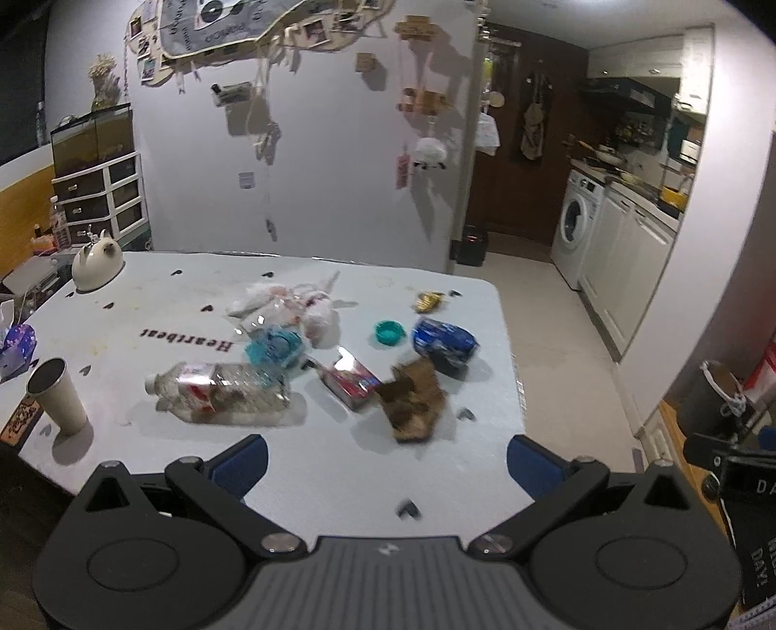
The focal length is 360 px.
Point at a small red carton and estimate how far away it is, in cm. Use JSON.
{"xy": [351, 381], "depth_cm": 51.6}
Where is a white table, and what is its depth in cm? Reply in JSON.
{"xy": [160, 290], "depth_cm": 72.6}
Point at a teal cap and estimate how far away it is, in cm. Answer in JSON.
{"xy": [389, 332], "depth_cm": 64.1}
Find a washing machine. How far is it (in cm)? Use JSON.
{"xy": [579, 227], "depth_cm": 221.8}
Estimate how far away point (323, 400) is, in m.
0.52
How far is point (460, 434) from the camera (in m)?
0.48
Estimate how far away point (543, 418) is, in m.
1.48
